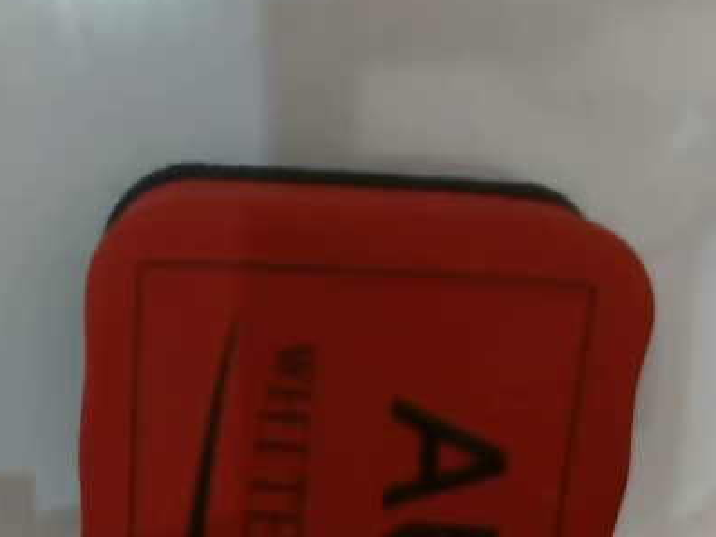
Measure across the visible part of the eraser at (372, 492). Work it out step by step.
Physical size: about 5.4 cm
Endpoints: (80, 478), (619, 505)
Size in the image = sqrt((619 - 80)^2 + (505 - 478)^2) = 540 px
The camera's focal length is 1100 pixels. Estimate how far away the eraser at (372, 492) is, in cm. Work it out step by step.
Distance = focal length * physical size / size in the image = 1100 * 5.4 / 540 = 11.0 cm
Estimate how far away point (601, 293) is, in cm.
10.3
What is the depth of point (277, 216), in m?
0.103
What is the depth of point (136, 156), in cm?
11.8
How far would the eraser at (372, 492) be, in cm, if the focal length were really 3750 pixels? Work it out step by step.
Distance = focal length * physical size / size in the image = 3750 * 5.4 / 540 = 37.5 cm
